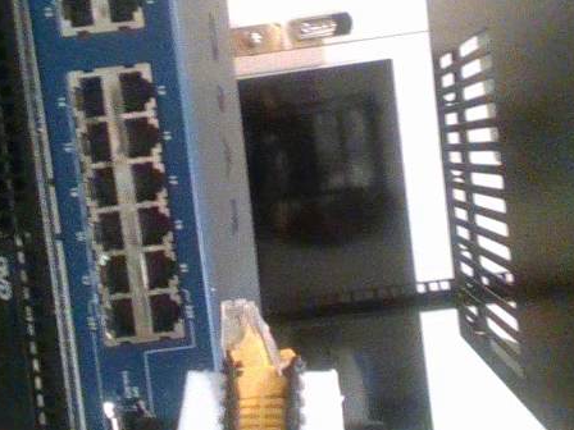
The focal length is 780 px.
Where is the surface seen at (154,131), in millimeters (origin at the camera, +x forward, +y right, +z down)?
(245, -42, -26)

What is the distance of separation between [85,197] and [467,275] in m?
0.431

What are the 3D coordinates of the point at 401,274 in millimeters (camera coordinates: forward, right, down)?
(1007, 147, 77)

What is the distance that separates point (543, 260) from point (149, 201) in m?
0.248

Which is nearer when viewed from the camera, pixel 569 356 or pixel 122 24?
pixel 122 24

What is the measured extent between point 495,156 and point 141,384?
317 mm

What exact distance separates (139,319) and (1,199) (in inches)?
2.22

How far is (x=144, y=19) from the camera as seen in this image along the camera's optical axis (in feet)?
0.797

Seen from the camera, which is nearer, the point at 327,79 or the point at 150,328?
the point at 150,328

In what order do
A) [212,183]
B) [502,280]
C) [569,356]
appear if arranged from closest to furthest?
[212,183] < [569,356] < [502,280]

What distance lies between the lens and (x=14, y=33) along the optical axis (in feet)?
0.772

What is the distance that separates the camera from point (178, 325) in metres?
0.250

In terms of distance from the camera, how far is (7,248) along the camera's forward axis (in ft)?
0.774

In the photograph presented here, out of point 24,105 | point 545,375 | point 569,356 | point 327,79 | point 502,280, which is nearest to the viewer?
point 24,105

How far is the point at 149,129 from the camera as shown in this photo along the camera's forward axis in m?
0.245

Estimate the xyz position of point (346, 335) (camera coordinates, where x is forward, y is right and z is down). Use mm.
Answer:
(1045, 80, 162)

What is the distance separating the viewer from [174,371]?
0.823 feet

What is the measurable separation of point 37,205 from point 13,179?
11 mm

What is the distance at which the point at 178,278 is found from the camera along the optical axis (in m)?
0.249

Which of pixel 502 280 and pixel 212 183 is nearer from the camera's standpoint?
pixel 212 183

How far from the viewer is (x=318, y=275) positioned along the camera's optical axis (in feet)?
3.285

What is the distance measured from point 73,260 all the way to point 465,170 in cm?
39.1

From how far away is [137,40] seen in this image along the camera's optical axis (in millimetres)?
243
